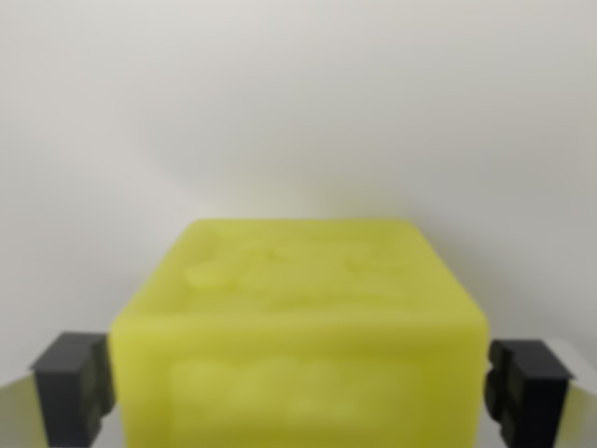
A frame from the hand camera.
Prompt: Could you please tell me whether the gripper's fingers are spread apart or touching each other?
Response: Spread apart.

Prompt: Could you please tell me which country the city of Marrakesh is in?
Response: Marrakesh is in Morocco.

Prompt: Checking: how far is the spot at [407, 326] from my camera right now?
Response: 7.0 centimeters.

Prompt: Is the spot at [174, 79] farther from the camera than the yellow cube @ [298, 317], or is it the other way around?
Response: The spot at [174, 79].

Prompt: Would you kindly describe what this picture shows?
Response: A close-up view shows a large boxy object in front of a plain, pale background, with a gripper finger at each lower side of the frame.

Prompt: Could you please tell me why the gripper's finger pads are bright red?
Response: They're actually black or dark grey.

